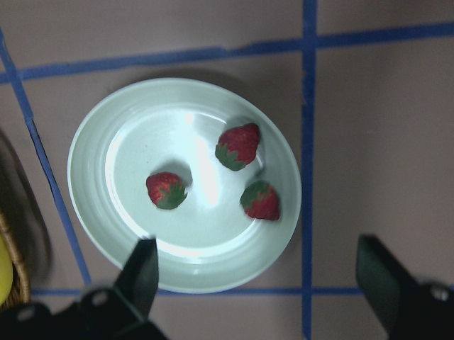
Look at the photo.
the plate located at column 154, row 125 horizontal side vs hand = left
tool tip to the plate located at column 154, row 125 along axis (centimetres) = 12
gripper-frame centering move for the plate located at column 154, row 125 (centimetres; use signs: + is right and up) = (-8, 5)
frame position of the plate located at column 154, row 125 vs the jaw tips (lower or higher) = higher
